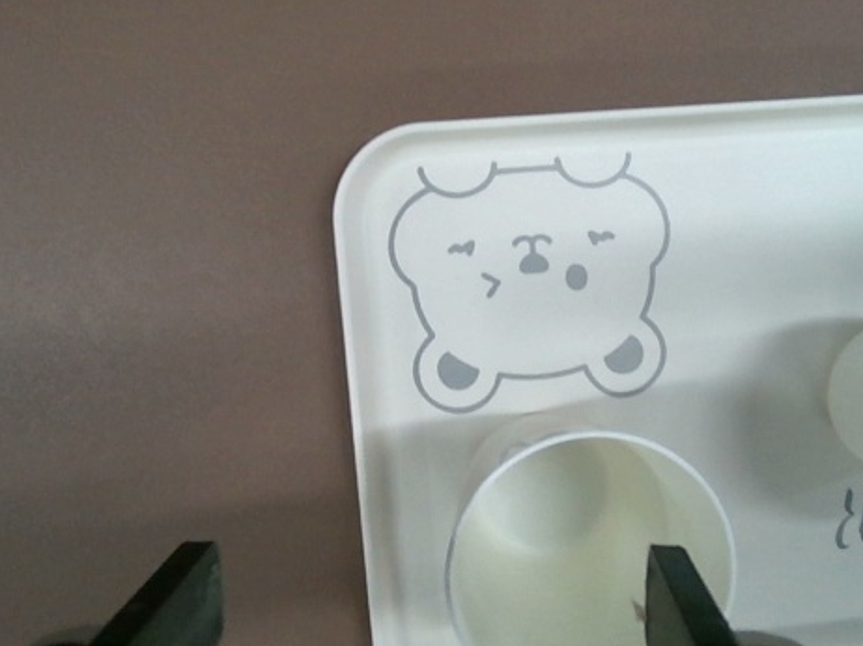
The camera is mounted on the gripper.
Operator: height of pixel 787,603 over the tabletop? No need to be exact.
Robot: 0 centimetres
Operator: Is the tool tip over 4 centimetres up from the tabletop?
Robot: yes
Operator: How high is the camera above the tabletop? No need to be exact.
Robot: 27 centimetres
